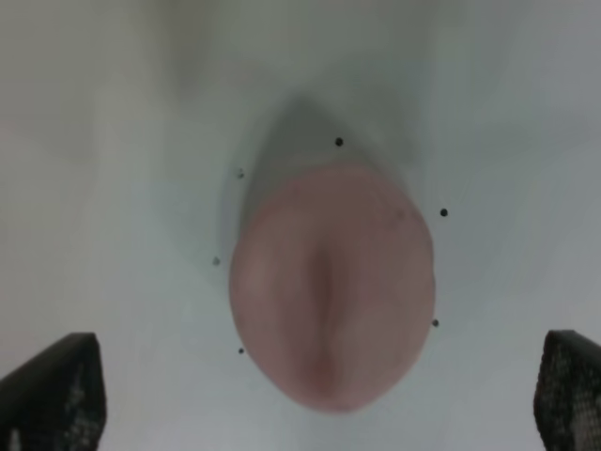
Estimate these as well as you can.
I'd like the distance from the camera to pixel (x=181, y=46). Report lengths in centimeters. 17.4
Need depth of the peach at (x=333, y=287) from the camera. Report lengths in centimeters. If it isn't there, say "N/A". 15.5
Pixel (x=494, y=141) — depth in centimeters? 18.2
